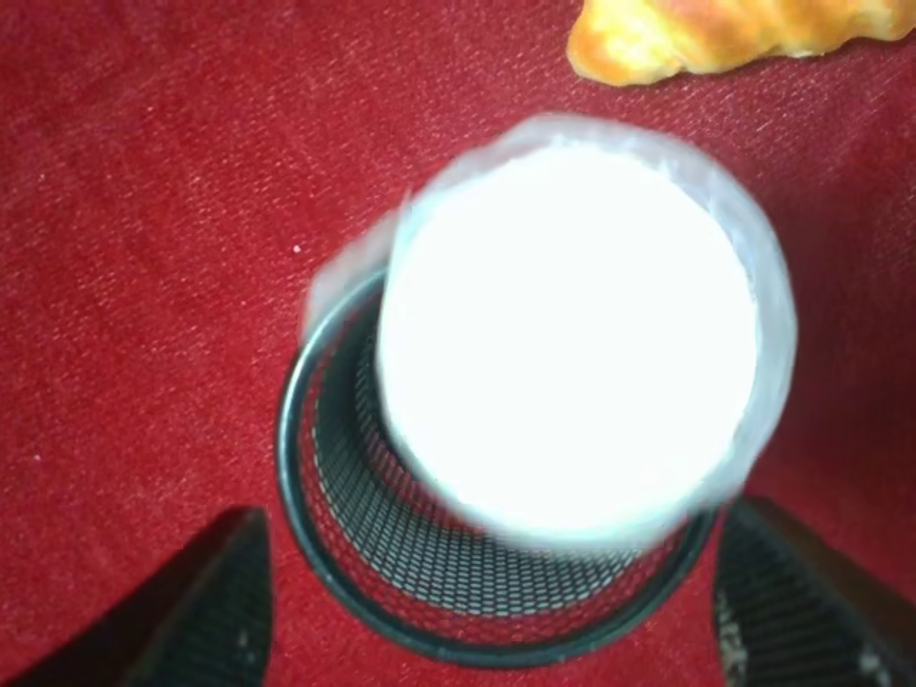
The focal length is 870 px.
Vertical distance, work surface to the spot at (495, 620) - 0.08 m
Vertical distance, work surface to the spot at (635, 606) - 0.09 m
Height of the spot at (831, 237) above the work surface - 0.00 m
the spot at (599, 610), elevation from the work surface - 0.09 m
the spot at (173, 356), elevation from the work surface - 0.00 m
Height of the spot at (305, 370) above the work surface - 0.10 m
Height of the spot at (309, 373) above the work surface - 0.10 m
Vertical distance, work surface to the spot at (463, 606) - 0.08 m
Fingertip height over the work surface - 0.14 m
